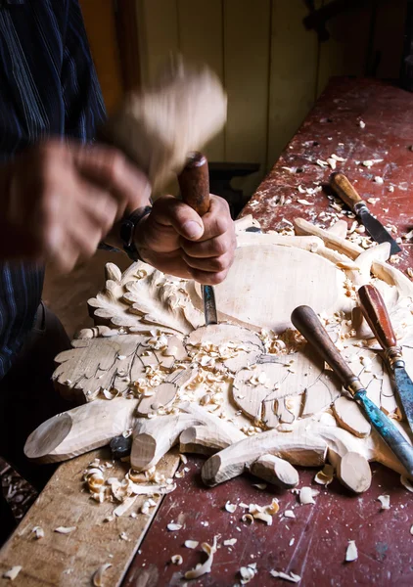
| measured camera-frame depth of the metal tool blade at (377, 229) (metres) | 1.155 |
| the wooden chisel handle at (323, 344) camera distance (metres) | 0.890 |
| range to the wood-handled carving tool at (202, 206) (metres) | 0.890 |
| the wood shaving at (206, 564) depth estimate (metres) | 0.747 |
